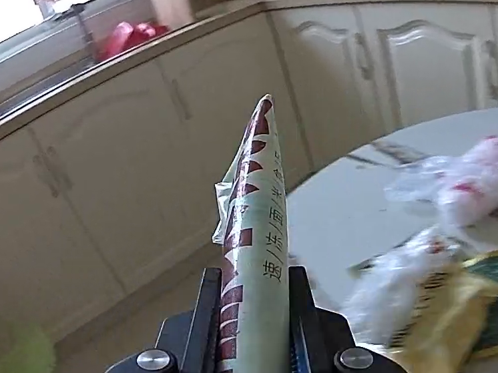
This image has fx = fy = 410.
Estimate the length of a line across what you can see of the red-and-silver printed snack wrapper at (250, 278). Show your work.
Actual size ≈ 1.6 cm
Endpoints: (222, 278), (287, 278)
Apparent size = 287 − 222 = 65 px
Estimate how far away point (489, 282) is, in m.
0.241
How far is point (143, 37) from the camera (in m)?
1.406
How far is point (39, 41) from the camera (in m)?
1.515
